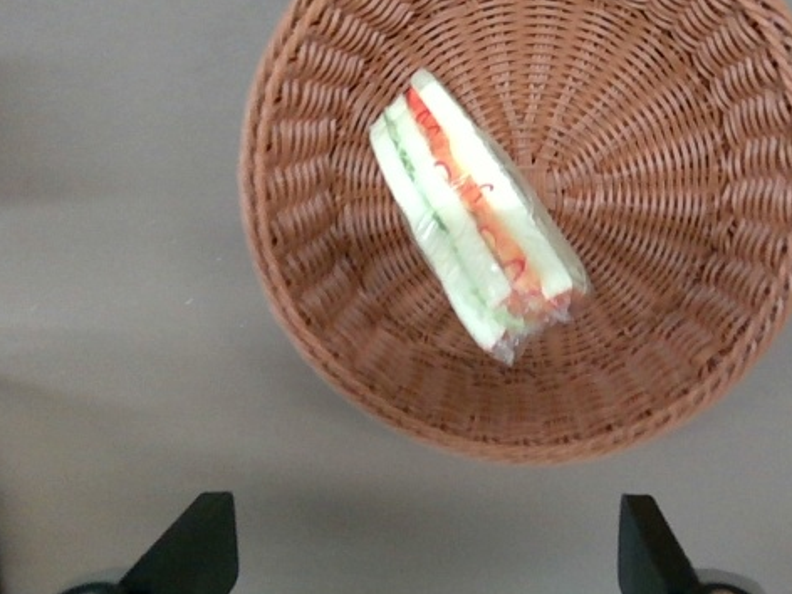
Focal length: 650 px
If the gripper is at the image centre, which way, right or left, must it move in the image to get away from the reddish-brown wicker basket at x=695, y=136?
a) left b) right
a) left
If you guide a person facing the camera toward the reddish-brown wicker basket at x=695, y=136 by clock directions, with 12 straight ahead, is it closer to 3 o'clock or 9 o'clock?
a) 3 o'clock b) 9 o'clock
b) 9 o'clock
